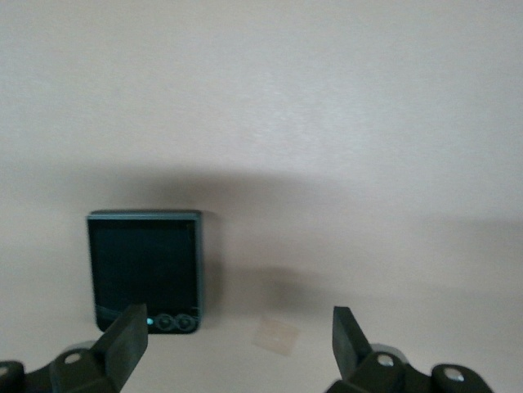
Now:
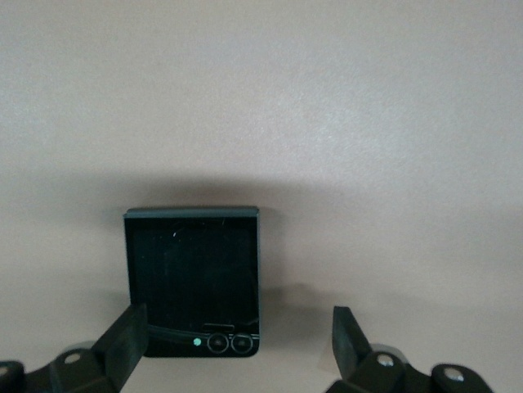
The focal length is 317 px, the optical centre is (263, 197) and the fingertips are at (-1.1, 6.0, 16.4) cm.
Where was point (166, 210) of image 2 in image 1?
[123, 212]
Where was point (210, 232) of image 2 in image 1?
[158, 231]
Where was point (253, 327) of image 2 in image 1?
[193, 309]
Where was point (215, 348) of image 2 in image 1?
[162, 326]
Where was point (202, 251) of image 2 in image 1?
[148, 247]
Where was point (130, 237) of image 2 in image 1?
[93, 235]
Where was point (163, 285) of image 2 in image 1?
[119, 275]
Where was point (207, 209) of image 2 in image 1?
[155, 212]
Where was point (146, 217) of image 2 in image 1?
[106, 219]
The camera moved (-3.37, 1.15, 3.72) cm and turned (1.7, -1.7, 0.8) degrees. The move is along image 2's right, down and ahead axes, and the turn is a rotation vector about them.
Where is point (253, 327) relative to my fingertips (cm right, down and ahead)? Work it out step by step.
Same point in image 1: (193, 309)
Lens distortion: small
Corrected for the turn = (193, 309) rotated by (-1.7, 1.7, -0.8) degrees = (204, 320)
Shift in x = 204 − 253 = -49 px
Pixels from centre = 204 − 263 = -59 px
Depth = (focal length × move right − pixels from centre × move ahead) ÷ shift = (317 × (-3.37) − (-59) × 3.72) ÷ (-49) = (-1068.29 − (-219.48)) ÷ (-49) = -848.81 ÷ (-49) = 17.3 cm
Right of the camera = (x − centre x) × depth ÷ focal length = (253 − 263) × 17.3 ÷ 317 = -0.5 cm
Down from the camera = (y − centre y) × depth ÷ focal length = (327 − 197) × 17.3 ÷ 317 = 7.1 cm
Offset = (right, down, depth) − fingertips = (-0.5, 7.1, 17.3) − (-1.1, 6.0, 16.4) = (0.6, 1.1, 0.9) cm
Between the fingers? maybe
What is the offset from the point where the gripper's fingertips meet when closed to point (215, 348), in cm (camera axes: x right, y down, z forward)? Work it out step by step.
Same point in image 1: (162, 326)
Lens distortion: small
Corrected for the turn = (162, 326) rotated by (-1.7, 1.7, -0.8) degrees = (173, 337)
Shift in x = 173 − 215 = -42 px
Pixels from centre = 173 − 263 = -90 px
Depth = (focal length × move right − pixels from centre × move ahead) ÷ shift = (317 × (-3.37) − (-90) × 3.72) ÷ (-42) = (-1068.29 − (-334.8)) ÷ (-42) = -733.49 ÷ (-42) = 17.5 cm
Right of the camera = (x − centre x) × depth ÷ focal length = (215 − 263) × 17.5 ÷ 317 = -2.6 cm
Down from the camera = (y − centre y) × depth ÷ focal length = (348 − 197) × 17.5 ÷ 317 = 8.3 cm
Offset = (right, down, depth) − fingertips = (-2.6, 8.3, 17.5) − (-1.1, 6.0, 16.4) = (-1.5, 2.3, 1.1) cm
Between the fingers? no
